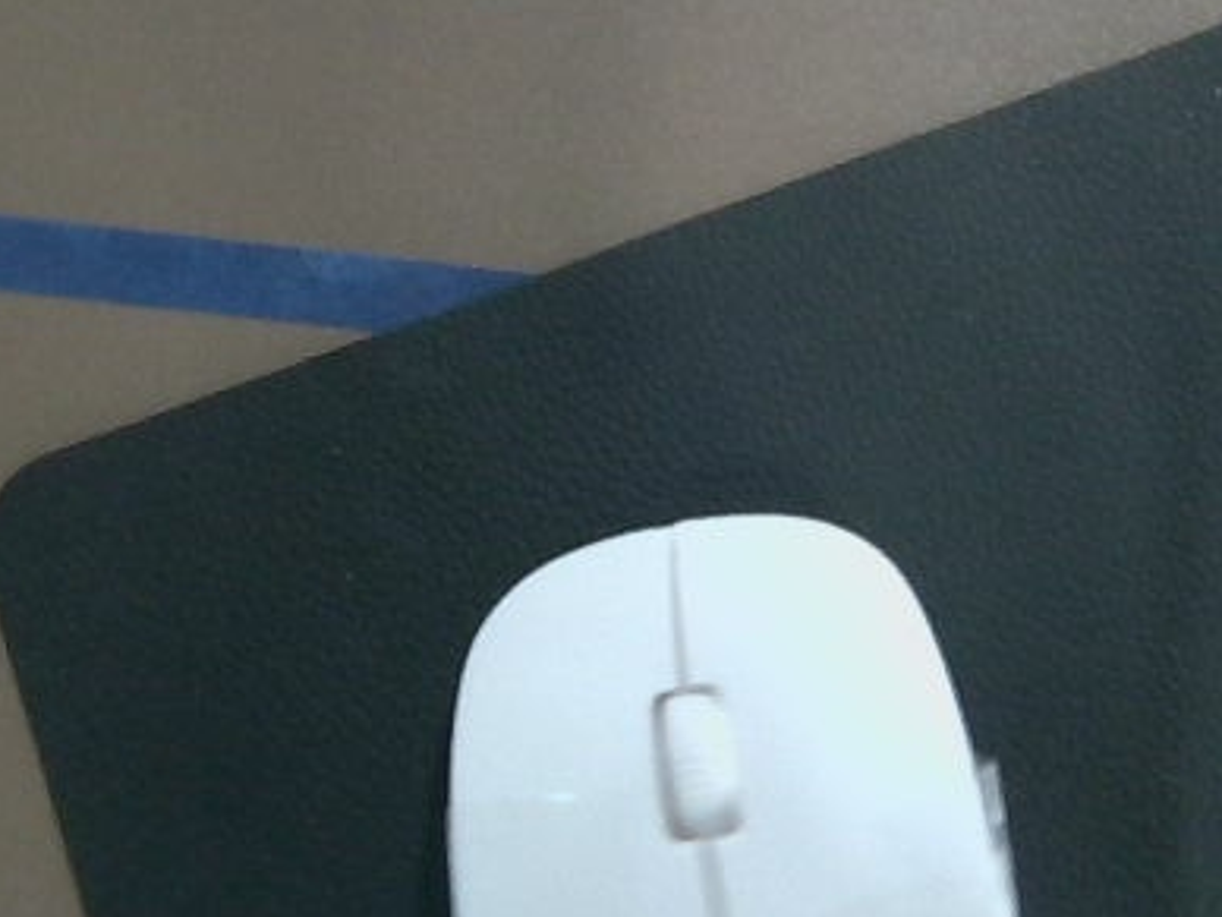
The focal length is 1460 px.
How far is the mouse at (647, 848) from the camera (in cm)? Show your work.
Physical span ≈ 5.5 cm
Edges: (451, 864), (991, 822)
Apparent span = √((991 - 451)² + (864 - 822)²) = 542 px
Distance = focal length × physical span / apparent span = 1460 × 5.5 / 542 = 14.8 cm
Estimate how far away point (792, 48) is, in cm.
19.7
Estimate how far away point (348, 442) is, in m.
0.186
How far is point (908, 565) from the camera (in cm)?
18.3
